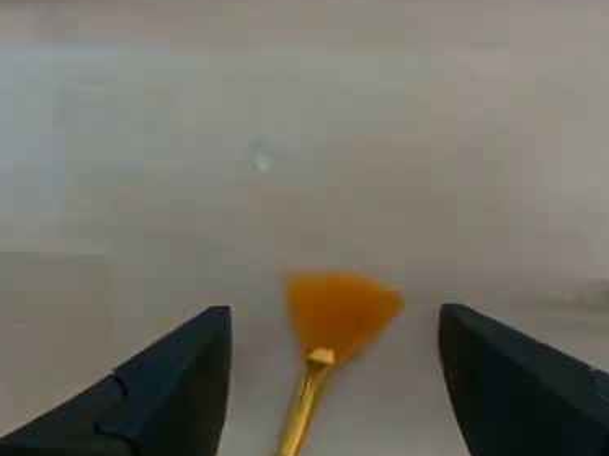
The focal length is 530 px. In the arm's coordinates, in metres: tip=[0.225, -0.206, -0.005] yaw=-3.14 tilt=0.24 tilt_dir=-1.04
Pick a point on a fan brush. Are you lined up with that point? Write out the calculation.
Fan brush: pixel (317, 362)
Going straight down, the gripper lands at: (349, 323)
Error right in the image ≈ -0.006 m
Error up in the image ≈ -0.009 m
Image right, in the arm's axes = (cos(yaw), sin(yaw)) = (cos(-3.14), sin(-3.14)) = (-1.000, -0.002)
Image up, in the arm's axes = (-sin(yaw), cos(yaw)) = (0.002, -1.000)
Move = error right × image right + error up × image up = -0.006 × (-1.000, -0.002) + (-0.009) × (0.002, -1.000) = (0.006, 0.009) m
Target = tip + move = (0.225, -0.206) + (0.006, 0.009) = (0.231, -0.197) m
Distance to move = √(0.006² + 0.009²) = 0.011 m
Lined up (within 0.02 m)? 0.011 < 0.02, so yes
